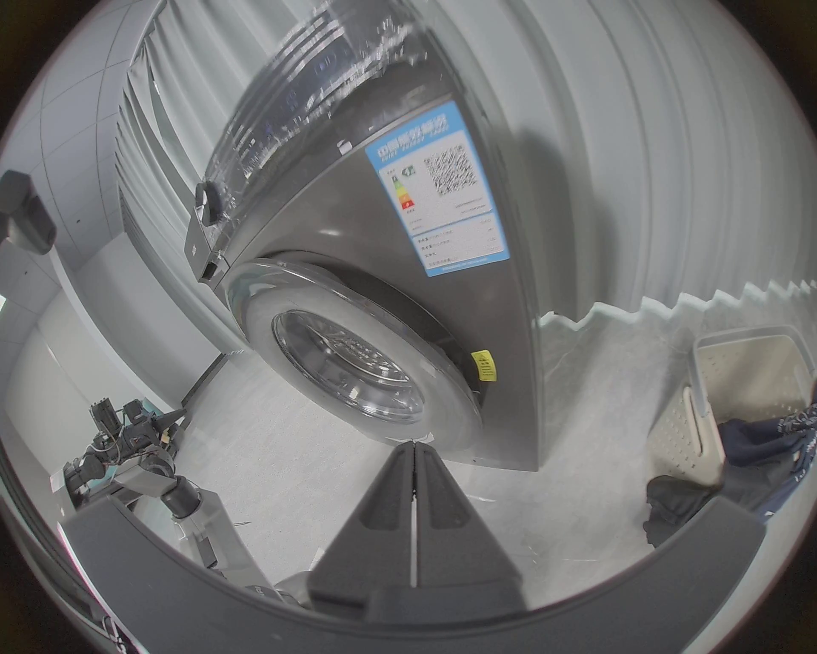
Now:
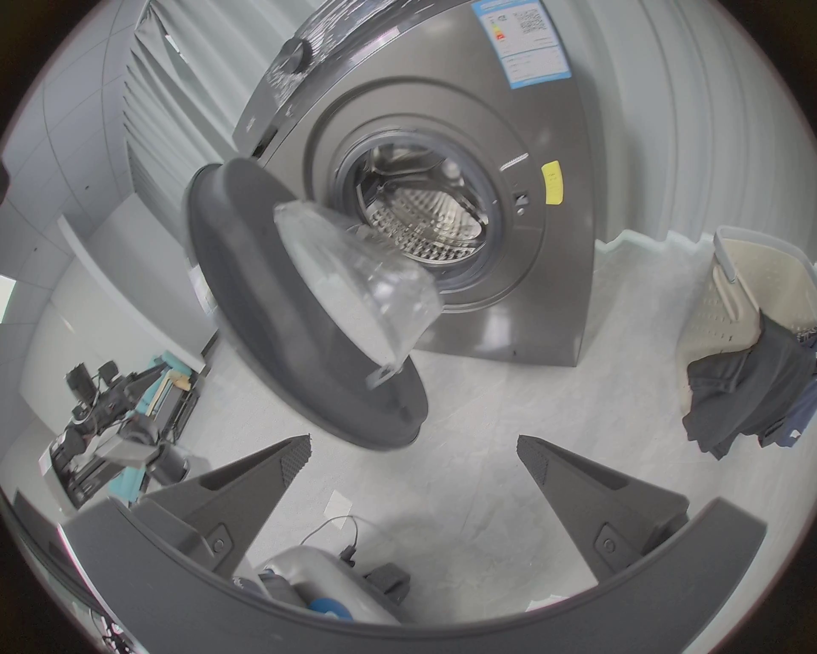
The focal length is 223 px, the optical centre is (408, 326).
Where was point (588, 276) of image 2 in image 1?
[533, 426]
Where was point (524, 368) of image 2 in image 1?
[487, 468]
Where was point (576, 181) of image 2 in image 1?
[512, 365]
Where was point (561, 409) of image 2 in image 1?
[522, 513]
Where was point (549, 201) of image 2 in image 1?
[483, 378]
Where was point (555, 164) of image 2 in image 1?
[486, 352]
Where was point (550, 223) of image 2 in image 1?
[486, 392]
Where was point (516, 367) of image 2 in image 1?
[479, 468]
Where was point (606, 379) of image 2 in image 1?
[569, 480]
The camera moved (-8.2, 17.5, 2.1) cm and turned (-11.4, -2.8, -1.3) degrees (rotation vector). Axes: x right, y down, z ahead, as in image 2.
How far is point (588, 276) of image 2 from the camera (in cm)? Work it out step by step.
Match in image 1: (533, 426)
Lens distortion: too large to triangulate
Depth ≈ 28.7 cm
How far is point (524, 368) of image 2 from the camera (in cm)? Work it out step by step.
Match in image 1: (487, 468)
Lens distortion: too large to triangulate
Depth ≈ 57.8 cm
